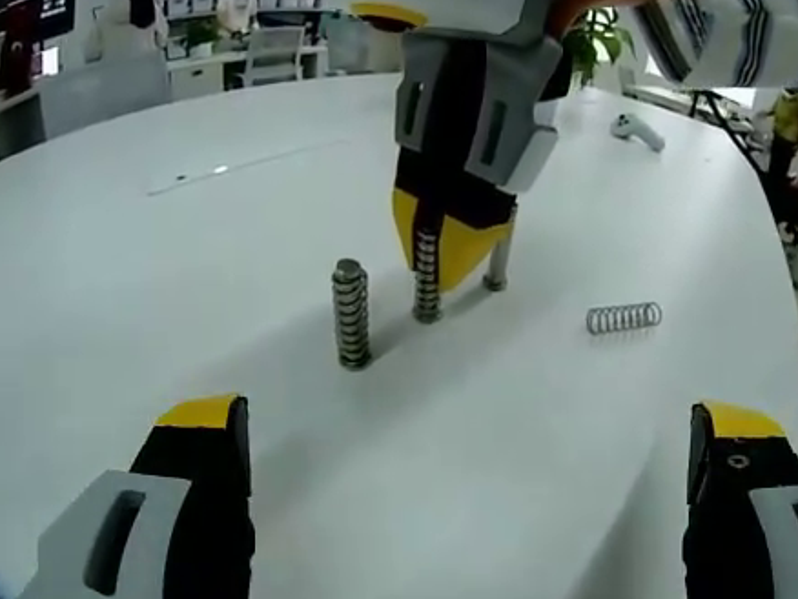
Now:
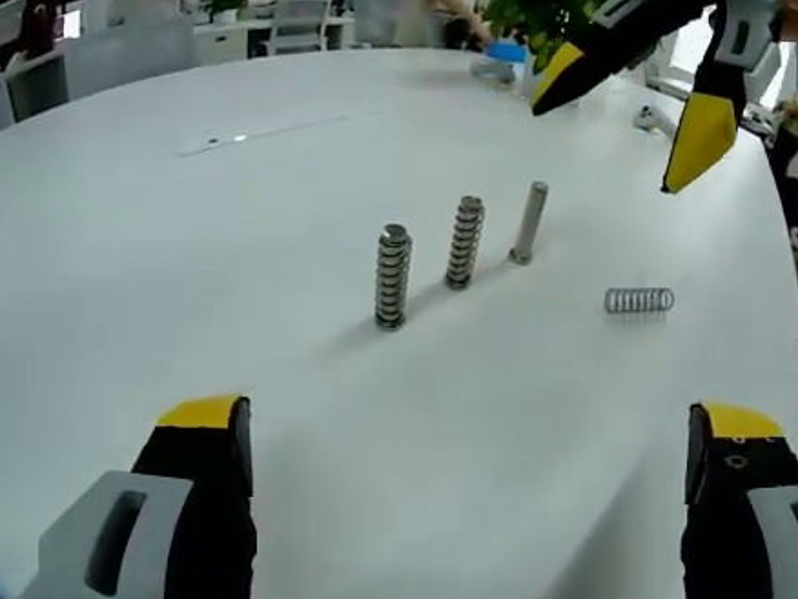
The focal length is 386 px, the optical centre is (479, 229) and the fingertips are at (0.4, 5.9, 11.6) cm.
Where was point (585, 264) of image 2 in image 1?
[565, 285]
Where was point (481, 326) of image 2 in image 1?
[454, 361]
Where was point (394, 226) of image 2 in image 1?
[347, 261]
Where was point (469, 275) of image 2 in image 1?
[438, 308]
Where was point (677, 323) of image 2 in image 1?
[666, 334]
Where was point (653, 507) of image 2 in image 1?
[659, 513]
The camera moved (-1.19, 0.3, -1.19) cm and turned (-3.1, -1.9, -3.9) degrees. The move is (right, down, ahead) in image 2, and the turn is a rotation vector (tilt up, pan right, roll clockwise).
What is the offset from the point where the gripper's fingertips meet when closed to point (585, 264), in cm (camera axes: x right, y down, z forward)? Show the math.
In image 1: (565, 285)
Lens distortion: too large to triangulate
Estimated depth ≈ 28.0 cm
Right of the camera ≈ 7.9 cm
Down from the camera ≈ 2.6 cm
Offset = (right, down, depth) - fingertips = (7.9, 2.6, 28.0) - (0.4, 5.9, 11.6) = (7.5, -3.3, 16.4) cm
Would closing now pinch that exact spot? no
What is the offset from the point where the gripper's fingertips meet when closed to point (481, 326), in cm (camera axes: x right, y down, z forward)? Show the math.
In image 1: (454, 361)
Lens distortion: small
With the camera's turn undone = (454, 361) rotated by (3.1, 1.9, 3.9) degrees = (459, 336)
Shift in x = 459 - 481 = -22 px
Pixels from centre = 459 - 479 = -20 px
Depth = (focal length * move right - pixels from centre * move ahead) / shift = (386 * (-1.19) - (-20) * (-1.19)) / (-22) = (-459.34 - 23.8) / (-22) = -483.14 / (-22) = 22.0 cm
Right of the camera ≈ 0.1 cm
Down from the camera ≈ 5.7 cm
Offset = (right, down, depth) - fingertips = (0.1, 5.7, 22.0) - (0.4, 5.9, 11.6) = (-0.3, -0.2, 10.4) cm
Would closing now pinch that exact spot? no
